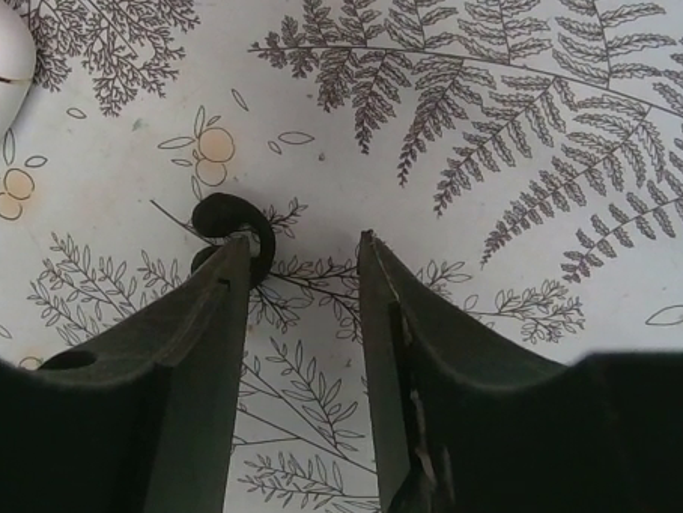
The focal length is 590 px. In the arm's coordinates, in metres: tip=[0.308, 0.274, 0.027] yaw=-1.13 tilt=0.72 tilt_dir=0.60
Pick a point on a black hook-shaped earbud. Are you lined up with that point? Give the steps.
Black hook-shaped earbud: at (223, 214)
Going straight down, the gripper lands at: (310, 237)
Error right in the image ≈ -0.024 m
Error up in the image ≈ 0.007 m
Image right, in the arm's axes = (cos(yaw), sin(yaw)) = (cos(-1.13), sin(-1.13)) = (0.427, -0.904)
Image up, in the arm's axes = (-sin(yaw), cos(yaw)) = (0.904, 0.427)
Move = error right * image right + error up * image up = -0.024 * (0.427, -0.904) + 0.007 * (0.904, 0.427) = (-0.004, 0.025) m
Target = tip + move = (0.308, 0.274) + (-0.004, 0.025) = (0.304, 0.299) m
Length of the move = sqrt((-0.004)^2 + 0.025^2) = 0.025 m
Lined up (within 0.02 m)? 0.025 >= 0.02, so no
